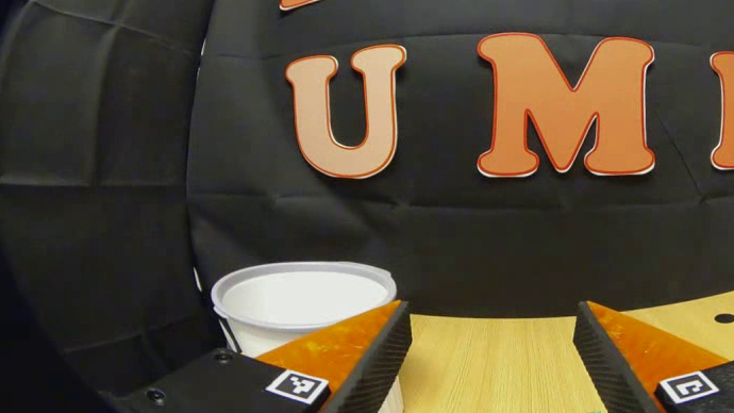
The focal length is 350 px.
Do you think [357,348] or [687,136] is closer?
[357,348]

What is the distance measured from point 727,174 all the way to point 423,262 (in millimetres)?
669

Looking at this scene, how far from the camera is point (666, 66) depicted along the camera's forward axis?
0.390m

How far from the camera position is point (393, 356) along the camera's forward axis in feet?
0.396

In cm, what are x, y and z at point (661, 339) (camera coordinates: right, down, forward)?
(9.0, 5.9, 7.6)

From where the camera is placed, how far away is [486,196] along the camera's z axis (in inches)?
23.58

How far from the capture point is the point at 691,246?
17.91 inches

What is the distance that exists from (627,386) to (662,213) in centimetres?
63.3

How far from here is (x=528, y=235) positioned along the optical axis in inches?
22.93

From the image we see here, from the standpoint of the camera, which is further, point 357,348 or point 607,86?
point 607,86

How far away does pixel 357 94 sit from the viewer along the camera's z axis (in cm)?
66.7

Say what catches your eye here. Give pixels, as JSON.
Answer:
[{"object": "white garbage bin", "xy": [304, 306]}, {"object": "wooden counter", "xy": [490, 368]}]

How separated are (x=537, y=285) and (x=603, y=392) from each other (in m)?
0.592

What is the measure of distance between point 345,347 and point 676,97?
690mm

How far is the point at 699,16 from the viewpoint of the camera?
322 millimetres

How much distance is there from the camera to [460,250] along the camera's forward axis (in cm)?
64.0

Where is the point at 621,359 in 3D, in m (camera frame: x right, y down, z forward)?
(0.070, 0.059, 0.074)
